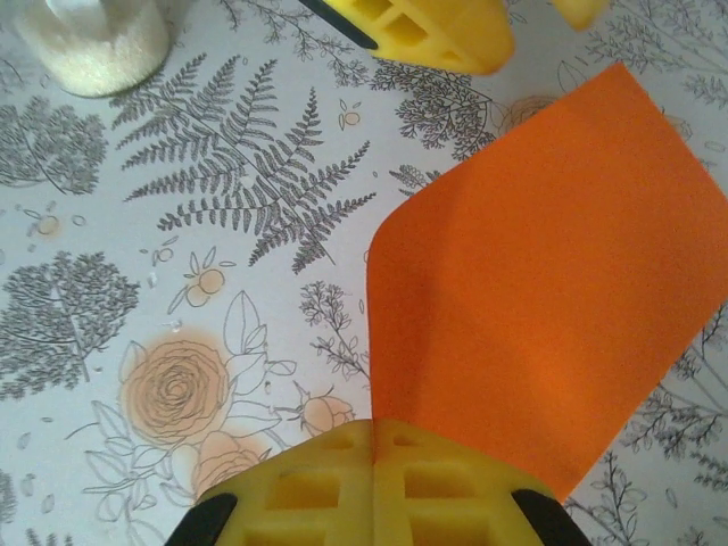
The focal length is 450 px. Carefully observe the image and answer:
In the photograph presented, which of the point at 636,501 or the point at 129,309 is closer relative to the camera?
the point at 636,501

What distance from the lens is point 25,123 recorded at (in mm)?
216

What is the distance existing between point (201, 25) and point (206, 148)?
84 millimetres

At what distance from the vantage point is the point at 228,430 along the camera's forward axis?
15.9cm

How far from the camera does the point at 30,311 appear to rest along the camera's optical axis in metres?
0.178

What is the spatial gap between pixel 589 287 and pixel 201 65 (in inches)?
8.32

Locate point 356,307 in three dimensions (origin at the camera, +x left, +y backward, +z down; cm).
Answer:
(0.4, -17.5, 1.4)

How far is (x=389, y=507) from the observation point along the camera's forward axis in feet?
0.194

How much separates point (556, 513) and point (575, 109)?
0.158m

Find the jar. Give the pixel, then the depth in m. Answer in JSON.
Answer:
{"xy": [97, 40], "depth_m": 0.198}

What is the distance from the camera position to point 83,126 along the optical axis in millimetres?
214

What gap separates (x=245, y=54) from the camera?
0.230m

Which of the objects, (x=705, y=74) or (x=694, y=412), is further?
(x=705, y=74)

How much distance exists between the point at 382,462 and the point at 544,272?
10.6 centimetres

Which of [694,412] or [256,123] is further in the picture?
[256,123]

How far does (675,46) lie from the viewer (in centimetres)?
22.4

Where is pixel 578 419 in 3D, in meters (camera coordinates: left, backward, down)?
(-0.070, -0.146, 0.049)

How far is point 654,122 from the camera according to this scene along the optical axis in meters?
0.175
